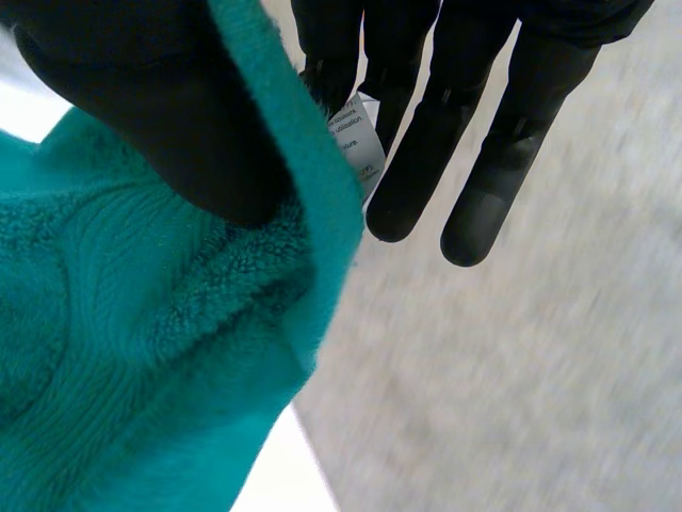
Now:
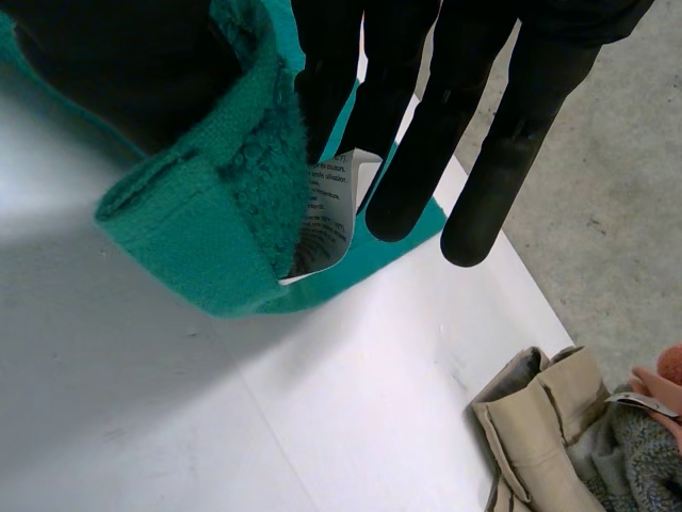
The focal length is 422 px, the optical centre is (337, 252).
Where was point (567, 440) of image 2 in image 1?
out of view
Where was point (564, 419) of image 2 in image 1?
out of view
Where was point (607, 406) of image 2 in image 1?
out of view
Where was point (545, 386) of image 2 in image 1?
out of view
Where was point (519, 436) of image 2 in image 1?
out of view
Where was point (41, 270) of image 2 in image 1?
out of view
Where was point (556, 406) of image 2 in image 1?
out of view
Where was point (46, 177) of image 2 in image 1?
out of view
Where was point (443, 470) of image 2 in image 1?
out of view
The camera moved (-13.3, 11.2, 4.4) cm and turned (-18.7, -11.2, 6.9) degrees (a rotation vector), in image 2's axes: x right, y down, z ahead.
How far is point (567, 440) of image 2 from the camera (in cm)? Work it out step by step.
In image 1: out of view, so can't triangulate
Depth by eye ~ 26.2 cm
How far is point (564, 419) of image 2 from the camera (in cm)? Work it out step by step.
In image 1: out of view, so can't triangulate
Depth by eye ~ 27.5 cm
